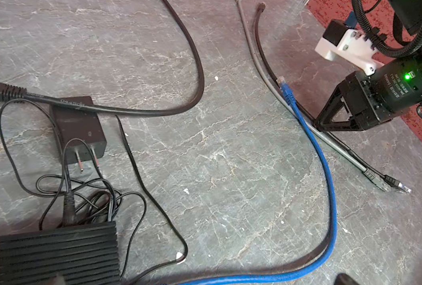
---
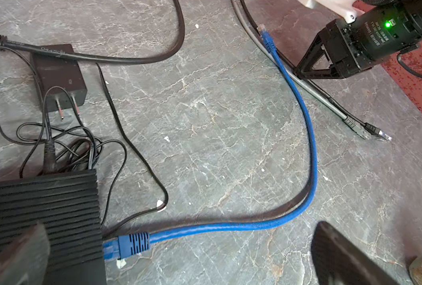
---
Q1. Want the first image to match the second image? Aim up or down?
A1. down

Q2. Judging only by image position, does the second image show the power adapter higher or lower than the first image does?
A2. higher

